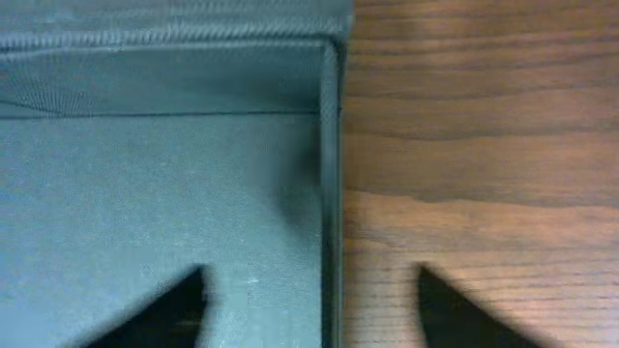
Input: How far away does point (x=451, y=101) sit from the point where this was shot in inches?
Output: approximately 5.1 inches
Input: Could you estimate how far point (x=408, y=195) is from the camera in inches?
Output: approximately 5.3 inches
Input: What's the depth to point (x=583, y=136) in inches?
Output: approximately 5.0 inches
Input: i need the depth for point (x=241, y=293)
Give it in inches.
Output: approximately 5.5 inches
